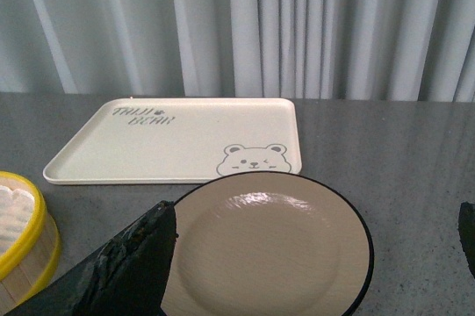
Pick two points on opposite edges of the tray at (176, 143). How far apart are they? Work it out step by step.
Actual span ≈ 38.2 cm
Opposite edges: (68, 141), (297, 139)
Apparent span = sqrt((297 - 68)^2 + (141 - 139)^2) = 229 px
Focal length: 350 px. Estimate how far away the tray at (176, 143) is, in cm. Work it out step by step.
Depth = focal length * actual span / apparent span = 350 * 38.2 / 229 = 58.4 cm
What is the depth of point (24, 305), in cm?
6.1
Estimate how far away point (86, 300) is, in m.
0.06
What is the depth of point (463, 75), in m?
0.74
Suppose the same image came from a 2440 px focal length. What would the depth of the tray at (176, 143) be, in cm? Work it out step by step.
Depth = focal length * actual span / apparent span = 2440 * 38.2 / 229 = 407.0 cm
